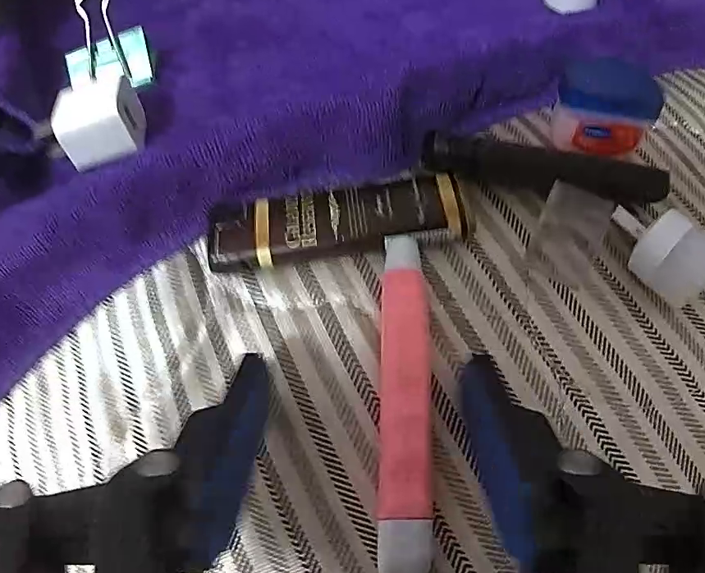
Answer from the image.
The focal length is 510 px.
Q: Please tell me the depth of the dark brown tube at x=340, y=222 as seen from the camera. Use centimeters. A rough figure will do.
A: 14 centimeters
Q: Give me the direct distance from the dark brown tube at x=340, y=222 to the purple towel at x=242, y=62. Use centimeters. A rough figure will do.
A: 10 centimeters
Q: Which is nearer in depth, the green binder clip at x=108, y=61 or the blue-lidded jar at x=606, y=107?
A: The blue-lidded jar
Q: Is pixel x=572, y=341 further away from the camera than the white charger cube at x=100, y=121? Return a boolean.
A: False
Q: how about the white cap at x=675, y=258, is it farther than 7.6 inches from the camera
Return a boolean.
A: False
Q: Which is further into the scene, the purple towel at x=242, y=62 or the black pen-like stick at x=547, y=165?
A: The purple towel
